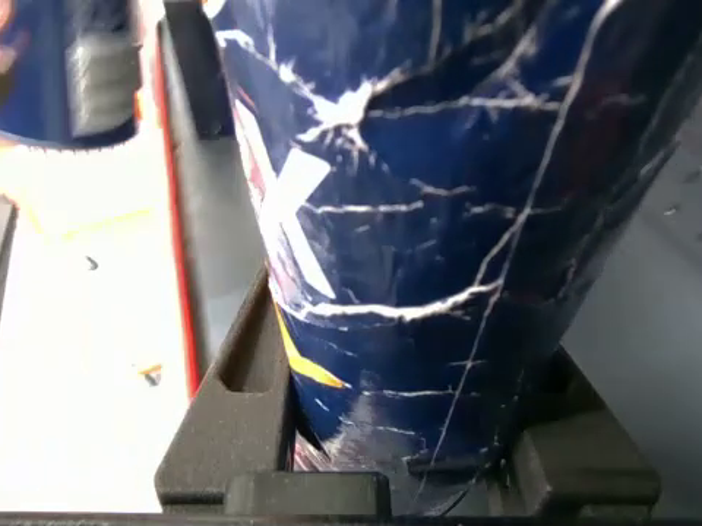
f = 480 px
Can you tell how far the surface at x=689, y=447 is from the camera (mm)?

Approximately 228 millimetres.

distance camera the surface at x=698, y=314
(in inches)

Approximately 11.0 inches.

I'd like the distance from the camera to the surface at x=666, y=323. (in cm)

Approximately 27.7 centimetres.

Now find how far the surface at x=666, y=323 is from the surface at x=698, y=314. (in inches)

Approximately 0.8 inches.

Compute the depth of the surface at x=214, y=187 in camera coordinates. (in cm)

Approximately 36.0 centimetres.

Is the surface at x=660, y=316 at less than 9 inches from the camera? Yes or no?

No.

